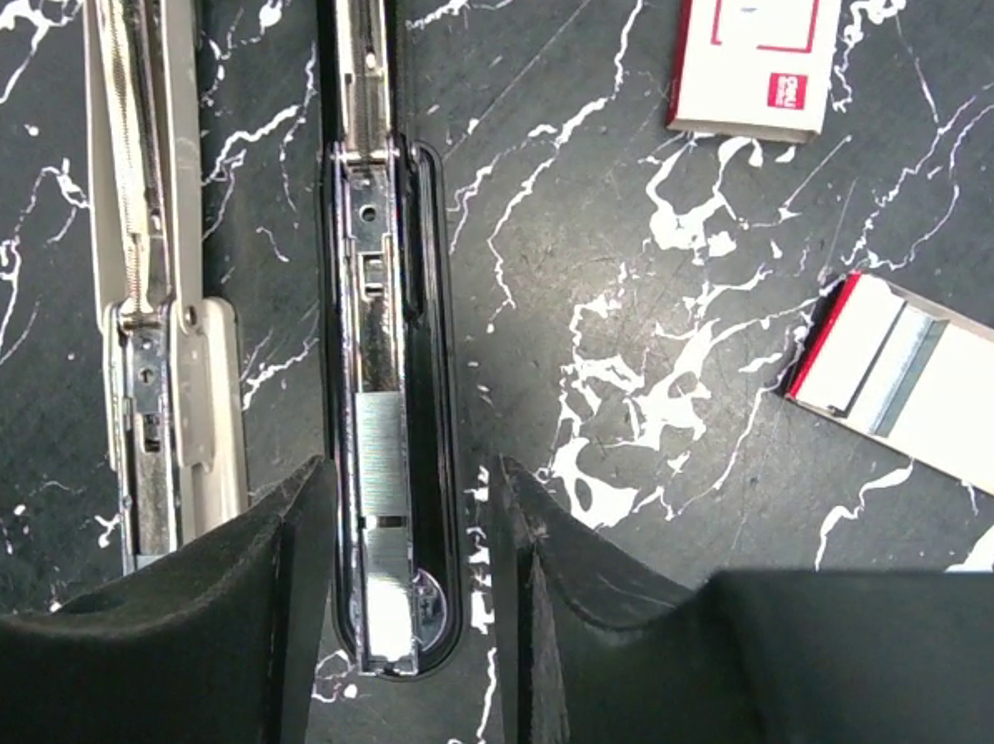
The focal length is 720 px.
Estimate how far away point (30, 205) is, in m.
0.223
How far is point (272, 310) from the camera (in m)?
0.218
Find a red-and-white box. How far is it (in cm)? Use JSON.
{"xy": [756, 34], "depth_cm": 19.1}
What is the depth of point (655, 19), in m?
0.204
